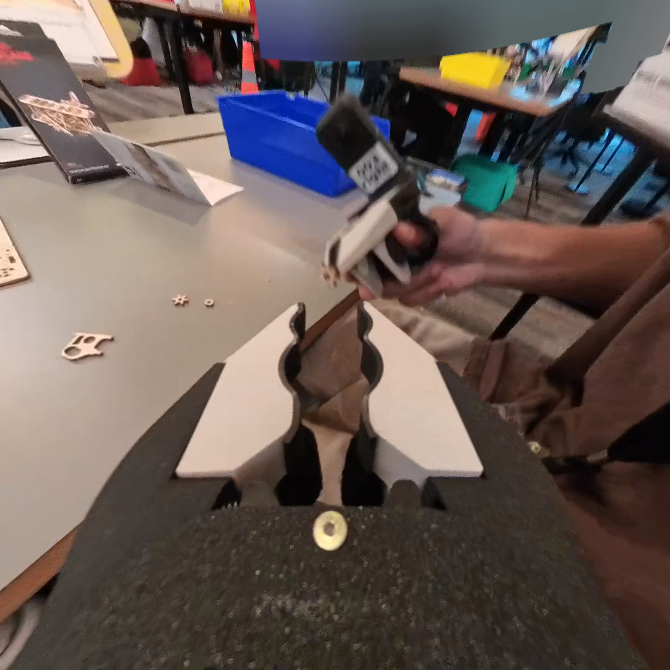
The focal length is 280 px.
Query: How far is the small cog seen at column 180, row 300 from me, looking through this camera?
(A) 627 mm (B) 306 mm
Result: B
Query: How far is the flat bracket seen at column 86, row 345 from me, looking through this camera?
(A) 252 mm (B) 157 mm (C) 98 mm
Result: A
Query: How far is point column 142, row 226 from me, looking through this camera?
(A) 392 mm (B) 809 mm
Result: A
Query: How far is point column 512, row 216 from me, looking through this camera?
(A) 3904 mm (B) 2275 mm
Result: B
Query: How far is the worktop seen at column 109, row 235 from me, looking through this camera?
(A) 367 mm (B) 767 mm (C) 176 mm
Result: A
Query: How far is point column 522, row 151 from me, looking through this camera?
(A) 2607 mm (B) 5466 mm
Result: A
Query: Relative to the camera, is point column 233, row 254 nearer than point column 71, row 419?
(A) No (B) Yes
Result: A
